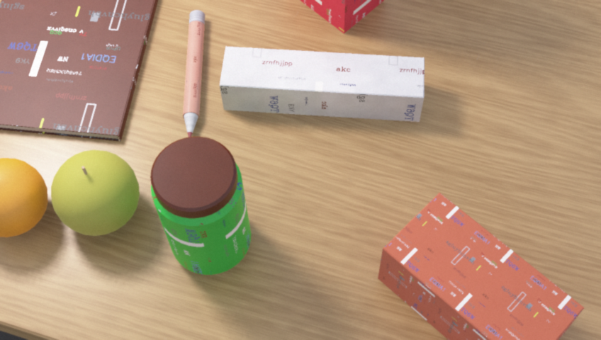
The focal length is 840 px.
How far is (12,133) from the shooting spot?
2.566 feet

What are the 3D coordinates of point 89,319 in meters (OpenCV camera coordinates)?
(-0.174, 0.123, 0.692)

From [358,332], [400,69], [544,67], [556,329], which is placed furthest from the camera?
[544,67]

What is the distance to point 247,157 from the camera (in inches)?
30.11

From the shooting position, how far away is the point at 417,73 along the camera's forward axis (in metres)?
0.757

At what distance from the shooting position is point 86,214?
2.230ft

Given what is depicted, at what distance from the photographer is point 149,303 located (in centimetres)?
69.8

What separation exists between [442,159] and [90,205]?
312mm

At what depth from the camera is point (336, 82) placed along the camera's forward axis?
2.472 ft

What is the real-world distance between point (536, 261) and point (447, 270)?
4.40 inches

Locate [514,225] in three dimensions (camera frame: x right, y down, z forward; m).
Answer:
(0.186, 0.048, 0.726)

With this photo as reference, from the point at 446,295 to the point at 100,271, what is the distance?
29.2cm

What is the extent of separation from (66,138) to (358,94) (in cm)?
27.3

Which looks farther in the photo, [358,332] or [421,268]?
[358,332]

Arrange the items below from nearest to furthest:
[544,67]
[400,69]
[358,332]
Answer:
[358,332] → [400,69] → [544,67]

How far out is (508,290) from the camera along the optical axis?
63.1 centimetres

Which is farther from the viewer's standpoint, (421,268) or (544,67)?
(544,67)

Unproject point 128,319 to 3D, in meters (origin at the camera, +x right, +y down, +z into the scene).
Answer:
(-0.142, 0.123, 0.691)

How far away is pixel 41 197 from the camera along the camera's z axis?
0.705 meters

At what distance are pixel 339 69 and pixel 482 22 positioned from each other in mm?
173

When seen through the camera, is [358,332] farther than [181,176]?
Yes

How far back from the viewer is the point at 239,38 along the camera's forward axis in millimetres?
832

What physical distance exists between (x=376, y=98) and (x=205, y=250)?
0.697 ft
